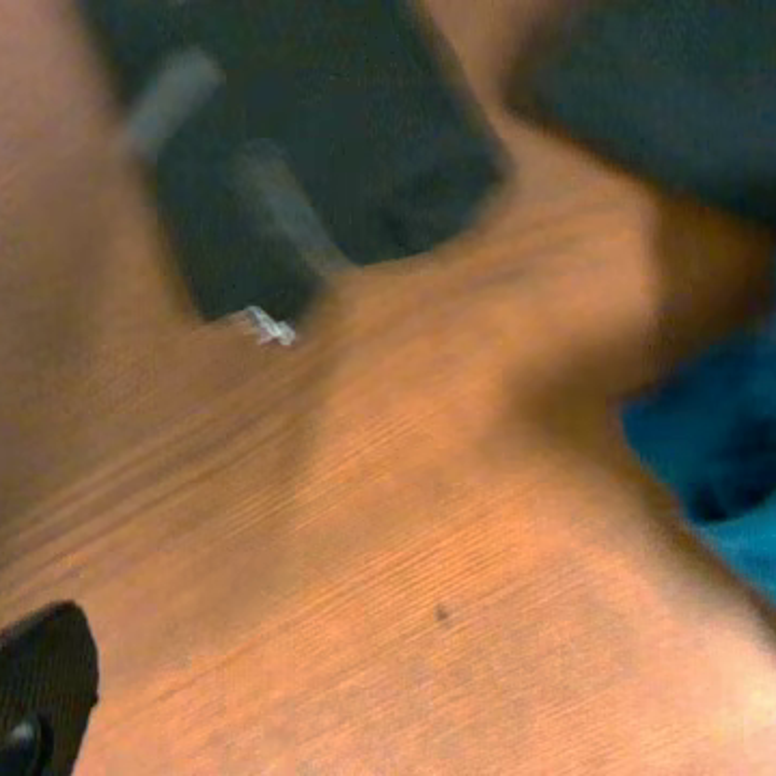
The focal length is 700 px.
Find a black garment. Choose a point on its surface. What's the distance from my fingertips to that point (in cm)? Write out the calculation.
Where the fingertips would meet: pixel (425, 642), depth ≈ 9.5 cm
Black garment: pixel (330, 164), depth ≈ 24.8 cm
Forward = object depth − fingertip depth = 24.8 − 9.5 = 15.3 cm
Right of the fingertips ≈ -3.4 cm
Down from the fingertips ≈ -11.3 cm
Total distance = √(forward² + right² + down²) = √(15.3² + (-3.4)² + (-11.3)²) = 19.3 cm
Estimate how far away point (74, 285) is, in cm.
32.5
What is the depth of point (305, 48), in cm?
25.1
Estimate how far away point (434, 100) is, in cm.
24.9
